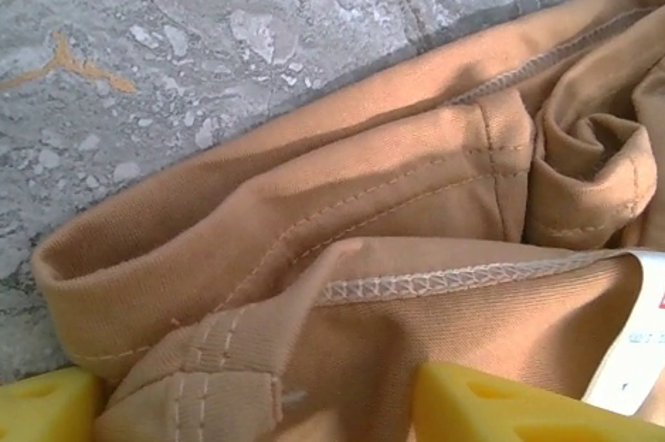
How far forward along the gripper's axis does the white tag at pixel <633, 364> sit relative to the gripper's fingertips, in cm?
0.7 cm

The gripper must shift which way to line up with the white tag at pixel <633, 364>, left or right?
right

